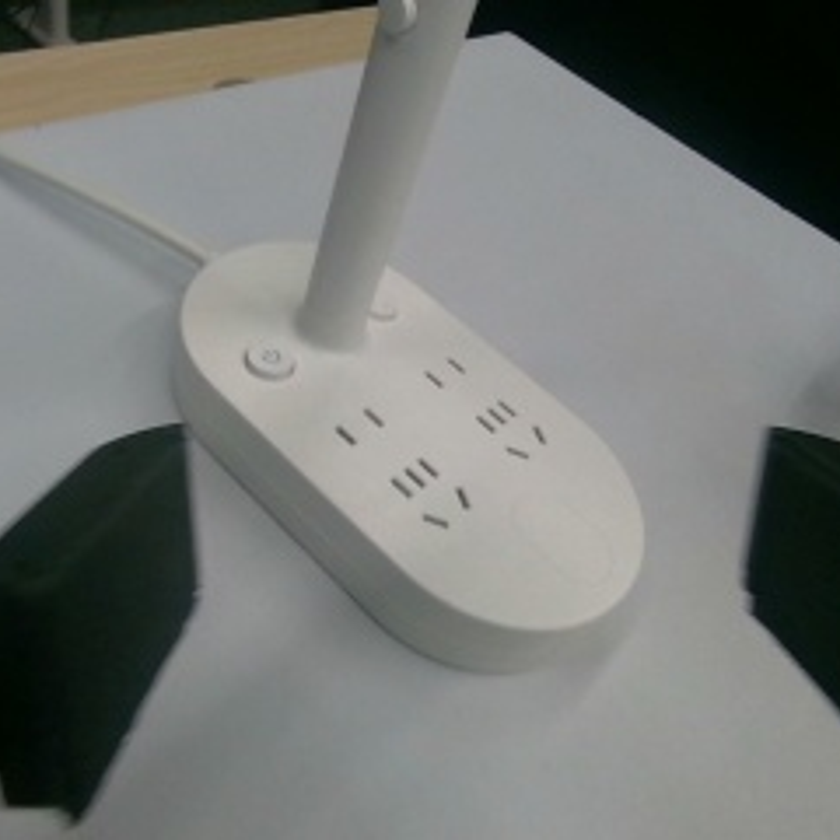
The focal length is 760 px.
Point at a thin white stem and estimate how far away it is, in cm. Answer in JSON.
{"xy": [379, 159], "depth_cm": 20.5}
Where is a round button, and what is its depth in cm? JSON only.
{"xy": [267, 362], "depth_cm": 24.1}
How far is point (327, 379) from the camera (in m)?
0.247
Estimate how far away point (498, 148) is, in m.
0.457
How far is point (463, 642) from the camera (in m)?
0.215
